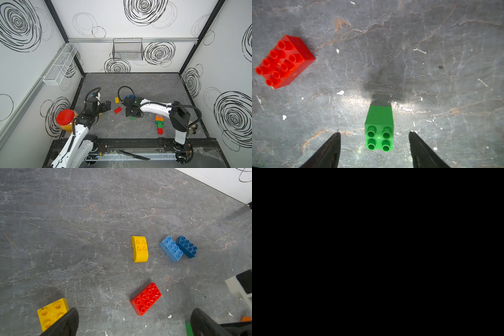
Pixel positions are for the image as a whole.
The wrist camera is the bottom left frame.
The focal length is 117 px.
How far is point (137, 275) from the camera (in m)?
0.272
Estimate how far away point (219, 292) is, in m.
0.360
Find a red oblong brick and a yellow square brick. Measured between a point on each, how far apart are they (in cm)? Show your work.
Red oblong brick: at (146, 299), depth ≈ 24.3 cm
Yellow square brick: at (50, 311), depth ≈ 16.2 cm
Difference across the image ≈ 14.2 cm
Depth difference = 24.3 - 16.2 = 8.1 cm
Straight-line distance = √(difference across the image² + depth difference²) = √(14.2² + 8.1²) = 16.3 cm
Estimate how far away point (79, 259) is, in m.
0.235
